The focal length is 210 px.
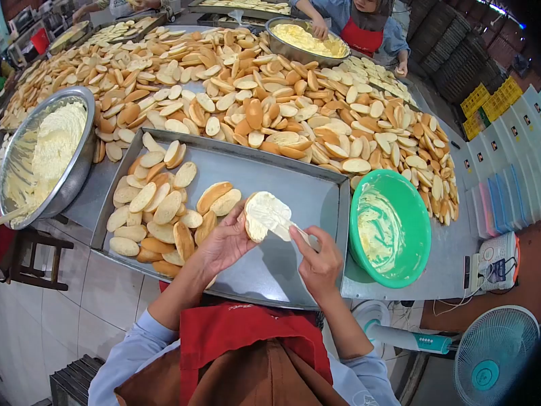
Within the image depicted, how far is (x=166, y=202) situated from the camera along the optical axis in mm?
418

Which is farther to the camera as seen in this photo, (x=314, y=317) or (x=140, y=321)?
(x=314, y=317)

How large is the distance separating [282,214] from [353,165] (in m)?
0.341

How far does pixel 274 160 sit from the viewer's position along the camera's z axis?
21.70 inches

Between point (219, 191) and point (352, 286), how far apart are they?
44.1 cm

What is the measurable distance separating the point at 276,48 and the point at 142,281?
130.7 centimetres

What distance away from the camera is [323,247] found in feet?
1.076

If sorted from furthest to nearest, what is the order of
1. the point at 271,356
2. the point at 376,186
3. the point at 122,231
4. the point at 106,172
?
the point at 376,186 > the point at 106,172 > the point at 122,231 > the point at 271,356

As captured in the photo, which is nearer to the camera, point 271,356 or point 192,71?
point 271,356

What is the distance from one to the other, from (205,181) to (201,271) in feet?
0.876

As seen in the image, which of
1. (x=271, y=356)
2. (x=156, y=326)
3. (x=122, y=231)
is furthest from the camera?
(x=122, y=231)

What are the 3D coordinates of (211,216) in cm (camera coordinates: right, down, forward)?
(-13.2, 3.1, 45.4)

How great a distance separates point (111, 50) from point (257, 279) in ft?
3.674

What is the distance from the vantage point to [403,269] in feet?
1.606

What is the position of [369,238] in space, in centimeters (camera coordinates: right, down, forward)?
(26.7, 9.6, 51.1)

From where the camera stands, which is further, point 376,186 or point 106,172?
point 376,186

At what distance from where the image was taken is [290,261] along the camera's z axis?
494 millimetres

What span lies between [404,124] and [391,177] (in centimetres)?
33.4

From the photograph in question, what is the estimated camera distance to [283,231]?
13.65 inches

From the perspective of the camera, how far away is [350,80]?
668 mm

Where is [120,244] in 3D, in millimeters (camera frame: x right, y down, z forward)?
(-349, 102, 390)

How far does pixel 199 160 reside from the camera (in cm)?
53.5

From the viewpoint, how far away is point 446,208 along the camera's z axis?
2.090 feet
